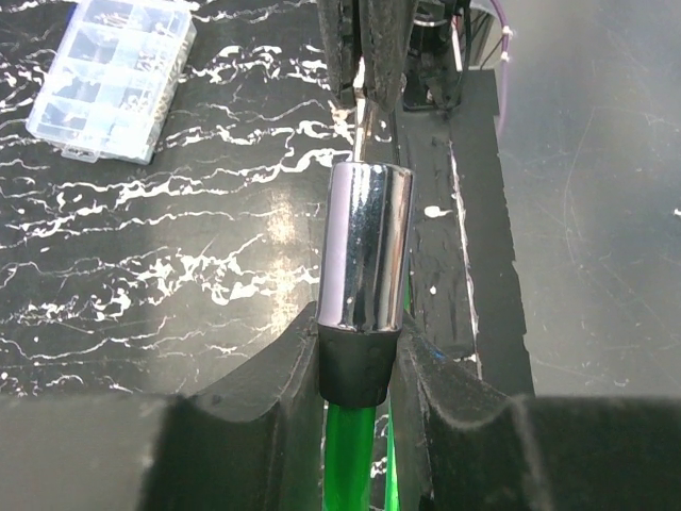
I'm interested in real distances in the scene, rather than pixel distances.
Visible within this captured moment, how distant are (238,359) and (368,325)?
1.380 feet

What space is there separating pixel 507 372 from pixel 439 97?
32.7 cm

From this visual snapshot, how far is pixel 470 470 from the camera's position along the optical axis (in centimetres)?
5.0

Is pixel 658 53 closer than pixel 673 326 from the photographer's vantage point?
No

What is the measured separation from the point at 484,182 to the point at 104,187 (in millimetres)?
447

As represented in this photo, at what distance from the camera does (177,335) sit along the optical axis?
509 millimetres

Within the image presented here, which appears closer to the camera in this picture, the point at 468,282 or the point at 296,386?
the point at 296,386

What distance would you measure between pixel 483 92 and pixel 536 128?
7.8cm

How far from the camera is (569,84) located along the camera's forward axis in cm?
55.0

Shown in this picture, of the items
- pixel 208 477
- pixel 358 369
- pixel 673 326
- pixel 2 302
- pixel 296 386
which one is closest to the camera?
pixel 208 477

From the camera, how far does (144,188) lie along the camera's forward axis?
1.818 feet

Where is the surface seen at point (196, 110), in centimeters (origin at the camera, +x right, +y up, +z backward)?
(-17.6, 17.8, -57.5)

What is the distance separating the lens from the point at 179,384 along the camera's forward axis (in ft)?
1.628

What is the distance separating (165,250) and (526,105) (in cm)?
45.9

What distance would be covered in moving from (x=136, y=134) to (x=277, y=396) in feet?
1.798

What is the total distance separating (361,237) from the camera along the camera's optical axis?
10.4cm

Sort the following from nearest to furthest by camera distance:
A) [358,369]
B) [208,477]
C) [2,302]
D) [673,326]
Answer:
[208,477]
[358,369]
[673,326]
[2,302]

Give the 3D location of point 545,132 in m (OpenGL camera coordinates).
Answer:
(0.245, 0.147, -0.536)

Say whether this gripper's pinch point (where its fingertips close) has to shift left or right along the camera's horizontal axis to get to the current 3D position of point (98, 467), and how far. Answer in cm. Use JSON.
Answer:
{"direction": "left", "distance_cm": 2.2}

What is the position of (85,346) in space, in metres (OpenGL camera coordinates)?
(-0.278, -0.100, -0.514)

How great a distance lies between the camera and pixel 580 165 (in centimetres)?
52.3

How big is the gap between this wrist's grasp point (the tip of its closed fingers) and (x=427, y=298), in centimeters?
36.4

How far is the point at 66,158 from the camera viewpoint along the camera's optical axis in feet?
1.874

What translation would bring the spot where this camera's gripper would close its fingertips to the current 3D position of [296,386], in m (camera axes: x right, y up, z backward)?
(-0.013, -0.005, 0.065)

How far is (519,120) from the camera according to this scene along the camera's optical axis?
1.780 ft

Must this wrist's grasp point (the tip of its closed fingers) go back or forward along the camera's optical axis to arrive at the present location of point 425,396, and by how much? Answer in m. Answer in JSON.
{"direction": "back", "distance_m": 0.073}

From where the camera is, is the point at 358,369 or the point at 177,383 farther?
the point at 177,383
